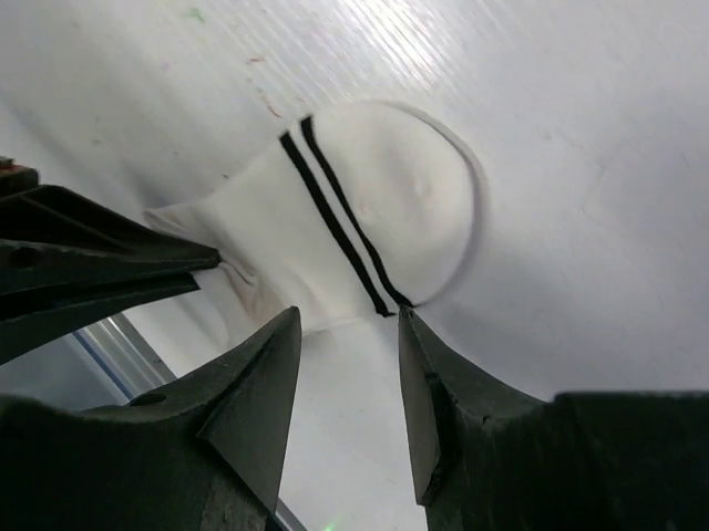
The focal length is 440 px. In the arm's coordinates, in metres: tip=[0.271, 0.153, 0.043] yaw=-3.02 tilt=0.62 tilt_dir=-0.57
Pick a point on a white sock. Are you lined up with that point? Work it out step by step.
White sock: pixel (346, 226)
Spot straight below the gripper: (390, 275)
Gap right in the image ≈ -0.020 m
Gap up in the image ≈ 0.018 m
Image right, in the arm's axes = (cos(yaw), sin(yaw)) = (cos(-3.02), sin(-3.02)) = (-0.993, -0.121)
Image up, in the arm's axes = (-sin(yaw), cos(yaw)) = (0.121, -0.993)
Move = gap right · image right + gap up · image up = -0.020 · (-0.993, -0.121) + 0.018 · (0.121, -0.993) = (0.022, -0.015) m
Goal = tip + move = (0.271, 0.153) + (0.022, -0.015) = (0.293, 0.138) m
Distance to move = √(0.022² + (-0.015)²) = 0.027 m
Lined up (within 0.02 m)? 0.027 ≥ 0.02, so no
